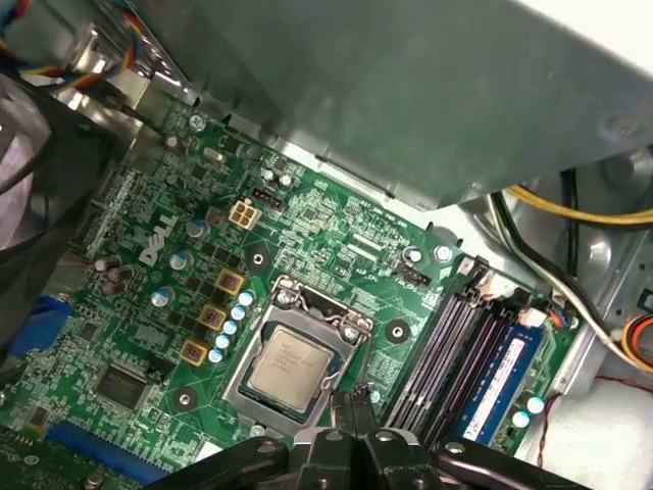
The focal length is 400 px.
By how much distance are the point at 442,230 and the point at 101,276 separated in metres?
0.169

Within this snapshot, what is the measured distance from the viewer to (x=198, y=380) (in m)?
0.193

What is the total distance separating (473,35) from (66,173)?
0.415 ft

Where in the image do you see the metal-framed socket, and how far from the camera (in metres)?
(307, 300), 0.193 metres

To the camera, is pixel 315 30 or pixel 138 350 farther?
pixel 138 350

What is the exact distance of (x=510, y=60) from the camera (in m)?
0.066

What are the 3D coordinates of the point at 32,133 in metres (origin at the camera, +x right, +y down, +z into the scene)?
(-0.089, -0.035, 0.120)

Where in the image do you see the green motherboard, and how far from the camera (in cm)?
(154, 338), 19.2 cm

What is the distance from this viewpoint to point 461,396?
189mm

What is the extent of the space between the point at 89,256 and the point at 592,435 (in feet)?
0.889

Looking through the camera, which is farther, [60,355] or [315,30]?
[60,355]

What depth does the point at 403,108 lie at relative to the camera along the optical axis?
0.103m

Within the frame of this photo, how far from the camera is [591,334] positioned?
0.674 feet

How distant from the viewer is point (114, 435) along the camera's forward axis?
19.1 cm

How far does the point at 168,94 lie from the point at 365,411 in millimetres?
165

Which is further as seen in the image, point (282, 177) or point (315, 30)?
point (282, 177)

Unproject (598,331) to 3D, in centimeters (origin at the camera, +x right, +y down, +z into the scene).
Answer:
(12.8, 3.8, 18.8)

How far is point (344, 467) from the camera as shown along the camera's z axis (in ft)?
0.292

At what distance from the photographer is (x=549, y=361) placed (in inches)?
7.84
